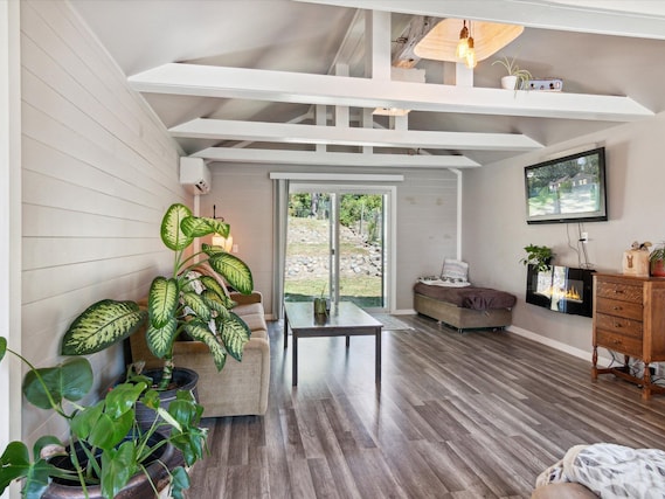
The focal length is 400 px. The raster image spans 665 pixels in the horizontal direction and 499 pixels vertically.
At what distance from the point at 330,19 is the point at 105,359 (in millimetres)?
3175

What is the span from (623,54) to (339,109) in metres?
2.70

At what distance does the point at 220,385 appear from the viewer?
2.83 m

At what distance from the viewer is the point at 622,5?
2.07m

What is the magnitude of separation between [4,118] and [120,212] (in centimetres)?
139

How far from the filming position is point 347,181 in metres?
6.79

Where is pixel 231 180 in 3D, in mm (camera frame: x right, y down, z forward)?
(-1631, -1117, 6458)

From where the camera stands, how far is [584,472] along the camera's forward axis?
1.19 m

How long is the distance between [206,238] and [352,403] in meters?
4.27

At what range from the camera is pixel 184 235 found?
6.94 feet

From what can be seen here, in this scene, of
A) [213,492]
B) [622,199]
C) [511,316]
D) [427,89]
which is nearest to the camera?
[213,492]

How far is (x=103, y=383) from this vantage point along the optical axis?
254 centimetres

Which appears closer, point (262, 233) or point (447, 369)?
point (447, 369)

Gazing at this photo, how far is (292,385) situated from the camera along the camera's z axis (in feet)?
11.8

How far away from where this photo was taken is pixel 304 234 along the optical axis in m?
6.70

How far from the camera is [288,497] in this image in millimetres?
2046

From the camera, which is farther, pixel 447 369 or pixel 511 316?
pixel 511 316

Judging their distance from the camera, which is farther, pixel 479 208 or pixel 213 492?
pixel 479 208

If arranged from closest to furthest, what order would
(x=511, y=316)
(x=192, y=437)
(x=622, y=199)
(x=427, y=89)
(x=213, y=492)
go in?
(x=192, y=437), (x=213, y=492), (x=427, y=89), (x=622, y=199), (x=511, y=316)

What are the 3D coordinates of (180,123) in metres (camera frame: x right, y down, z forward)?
(-1.56, -1.30, 4.09)

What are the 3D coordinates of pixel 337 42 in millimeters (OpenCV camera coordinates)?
(44, -2080, 4028)

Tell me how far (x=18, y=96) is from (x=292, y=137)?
3.11 meters

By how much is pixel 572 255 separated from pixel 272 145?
4642mm
